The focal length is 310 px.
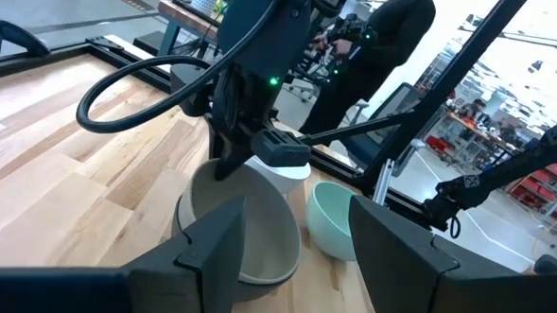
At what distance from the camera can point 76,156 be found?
401 millimetres

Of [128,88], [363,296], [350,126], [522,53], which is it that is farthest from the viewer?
[522,53]

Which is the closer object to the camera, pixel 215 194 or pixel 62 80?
pixel 215 194

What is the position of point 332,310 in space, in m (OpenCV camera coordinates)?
(0.072, 0.206, 0.408)

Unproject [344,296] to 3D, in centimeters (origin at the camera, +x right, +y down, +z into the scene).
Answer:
(9.6, 20.3, 44.3)

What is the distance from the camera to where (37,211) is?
0.31m

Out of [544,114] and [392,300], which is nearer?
[392,300]

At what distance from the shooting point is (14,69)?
47.3 cm

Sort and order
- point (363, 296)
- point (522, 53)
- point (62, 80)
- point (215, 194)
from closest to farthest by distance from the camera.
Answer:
1. point (215, 194)
2. point (363, 296)
3. point (62, 80)
4. point (522, 53)

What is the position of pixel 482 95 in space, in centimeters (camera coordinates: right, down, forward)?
(293.0, -86.9, 438.5)

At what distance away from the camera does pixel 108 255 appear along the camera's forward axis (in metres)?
0.31

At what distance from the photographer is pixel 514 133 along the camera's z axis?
4277 mm

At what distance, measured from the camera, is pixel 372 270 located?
8.8 cm

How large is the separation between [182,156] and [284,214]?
0.23m

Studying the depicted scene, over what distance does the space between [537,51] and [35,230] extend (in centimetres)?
537.9

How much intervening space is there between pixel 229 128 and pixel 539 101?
526.0 centimetres

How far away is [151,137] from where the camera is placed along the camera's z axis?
1.708ft

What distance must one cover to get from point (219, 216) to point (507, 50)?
210.18 inches

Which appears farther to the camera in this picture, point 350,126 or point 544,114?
point 544,114

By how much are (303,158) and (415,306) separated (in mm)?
227

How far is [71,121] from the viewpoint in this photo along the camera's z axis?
0.45m

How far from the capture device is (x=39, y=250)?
0.28m

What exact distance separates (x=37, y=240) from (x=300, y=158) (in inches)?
10.45
